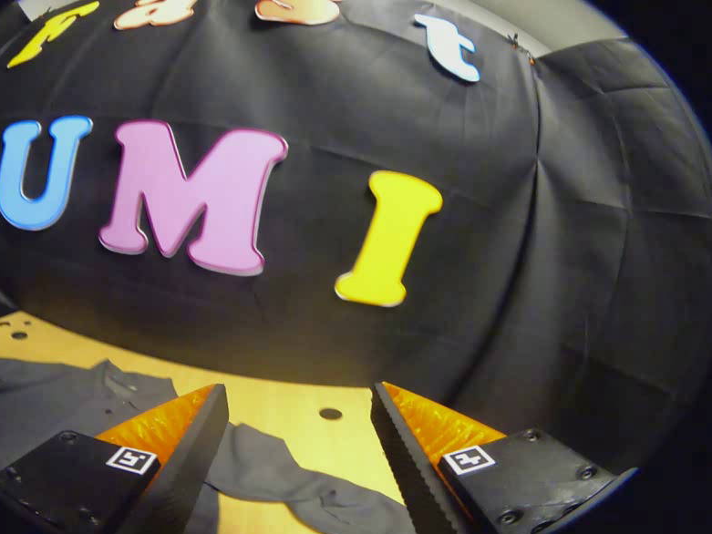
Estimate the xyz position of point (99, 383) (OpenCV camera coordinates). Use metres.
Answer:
(-0.511, 0.286, 0.383)

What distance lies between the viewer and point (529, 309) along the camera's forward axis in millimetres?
633

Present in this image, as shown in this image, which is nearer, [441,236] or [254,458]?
[254,458]

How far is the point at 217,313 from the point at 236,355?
13.9 cm

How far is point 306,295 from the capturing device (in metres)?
0.601

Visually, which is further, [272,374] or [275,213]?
[272,374]

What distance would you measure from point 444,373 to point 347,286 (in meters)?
0.407

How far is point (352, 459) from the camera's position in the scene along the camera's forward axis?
1.419 ft

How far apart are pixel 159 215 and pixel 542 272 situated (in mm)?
865

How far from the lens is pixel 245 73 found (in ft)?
1.405

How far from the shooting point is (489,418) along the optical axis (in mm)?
605

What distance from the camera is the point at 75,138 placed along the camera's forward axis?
341mm

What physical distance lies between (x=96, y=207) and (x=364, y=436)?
781 millimetres

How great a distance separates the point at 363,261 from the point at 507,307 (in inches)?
16.27

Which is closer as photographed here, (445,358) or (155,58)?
(155,58)

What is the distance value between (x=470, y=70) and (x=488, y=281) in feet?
2.009

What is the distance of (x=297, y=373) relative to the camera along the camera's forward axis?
2.233 ft

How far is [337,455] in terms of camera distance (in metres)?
0.440

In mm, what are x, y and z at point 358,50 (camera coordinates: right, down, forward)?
(38, -525, 468)

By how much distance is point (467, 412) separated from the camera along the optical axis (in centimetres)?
66.3

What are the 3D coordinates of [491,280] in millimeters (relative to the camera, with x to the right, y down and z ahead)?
(355, 39, 702)
